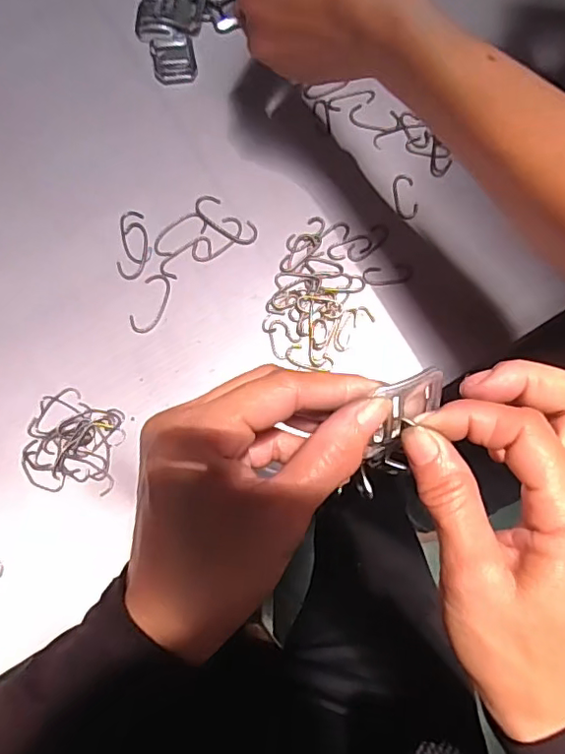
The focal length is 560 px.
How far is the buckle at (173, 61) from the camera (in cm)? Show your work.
Endpoints: (173, 38), (173, 85)
Real size ≈ 3.3 cm
Size in pixels = 85 - 38 = 47 px
Depth = focal length · real size / size in pixels = 560 · 3.3 / 47 = 39.3 cm
